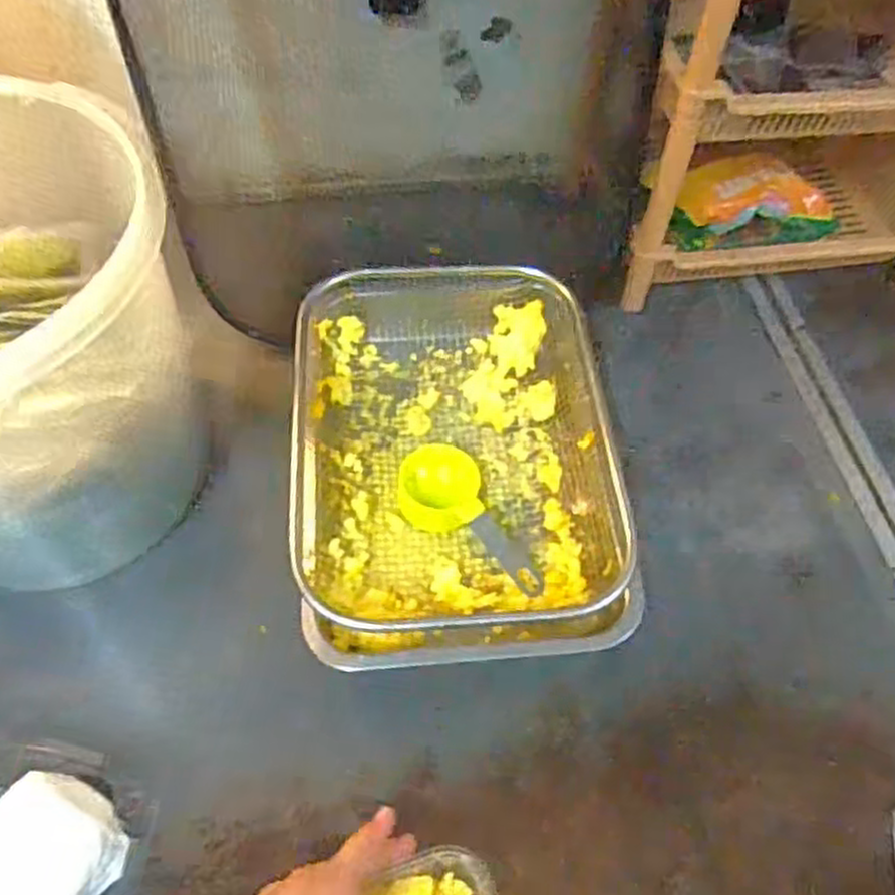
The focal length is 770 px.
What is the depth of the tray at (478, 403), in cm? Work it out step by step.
Opposite edges: (462, 266), (462, 627)
True size ≈ 26.1 cm
Apparent size = 627 - 266 = 361 px
Depth = focal length × true size / apparent size = 770 × 26.1 / 361 = 55.7 cm
